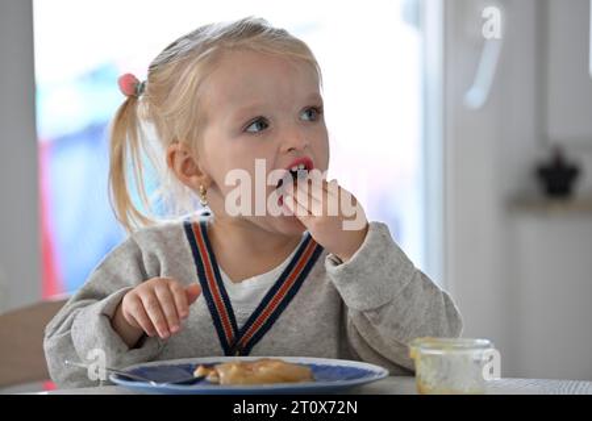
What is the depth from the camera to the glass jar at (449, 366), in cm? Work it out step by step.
Opposite edges: (413, 364), (500, 364)
Physical span across the line of sight: about 5.8 cm
Apparent span = 500 - 413 = 87 px
Focal length: about 1740 px
Depth = focal length * physical span / apparent span = 1740 * 5.8 / 87 = 116.0 cm
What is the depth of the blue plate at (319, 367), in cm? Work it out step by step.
Opposite edges: (110, 377), (389, 374)
Physical span across the line of sight: about 19.6 cm
Apparent span = sqrt((389 - 110)^2 + (377 - 374)^2) = 279 px
Depth = focal length * physical span / apparent span = 1740 * 19.6 / 279 = 122.2 cm
